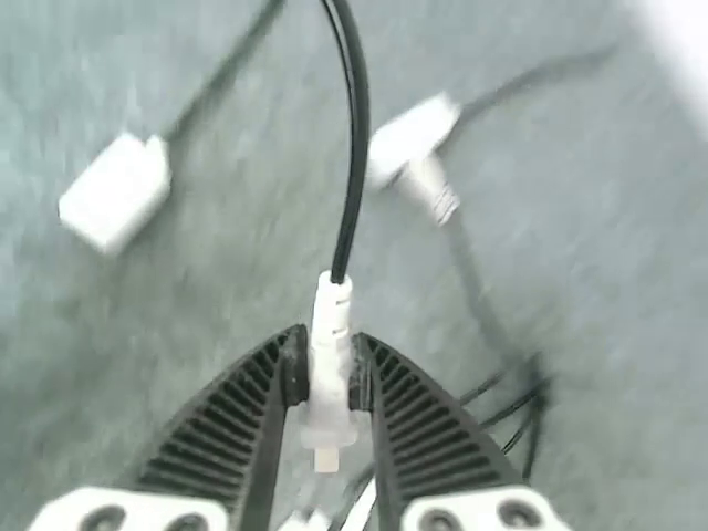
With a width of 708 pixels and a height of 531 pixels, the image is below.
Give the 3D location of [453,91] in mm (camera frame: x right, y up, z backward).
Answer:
(56, 112, -318)

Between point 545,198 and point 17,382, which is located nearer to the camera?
point 17,382

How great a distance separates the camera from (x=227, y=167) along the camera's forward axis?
284mm

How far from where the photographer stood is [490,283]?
1.032ft

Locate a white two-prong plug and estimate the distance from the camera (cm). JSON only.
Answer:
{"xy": [329, 370], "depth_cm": 11.8}

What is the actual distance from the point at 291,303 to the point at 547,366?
16.6 cm

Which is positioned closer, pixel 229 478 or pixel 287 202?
pixel 229 478

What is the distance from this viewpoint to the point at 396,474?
0.279 feet

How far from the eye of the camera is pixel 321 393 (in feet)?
0.393

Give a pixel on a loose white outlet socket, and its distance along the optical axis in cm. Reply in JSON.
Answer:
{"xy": [115, 194], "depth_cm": 25.2}

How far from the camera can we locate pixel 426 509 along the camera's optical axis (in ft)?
0.248

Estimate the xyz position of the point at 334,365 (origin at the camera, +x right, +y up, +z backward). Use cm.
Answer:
(-0.7, -2.3, -11.8)

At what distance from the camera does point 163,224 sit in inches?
10.78

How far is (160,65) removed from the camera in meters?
0.279

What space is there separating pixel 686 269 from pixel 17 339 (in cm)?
41.2

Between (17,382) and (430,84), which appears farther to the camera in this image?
(430,84)

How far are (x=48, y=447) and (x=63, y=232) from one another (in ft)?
0.359

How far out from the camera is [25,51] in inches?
10.41

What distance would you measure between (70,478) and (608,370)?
1.048 ft
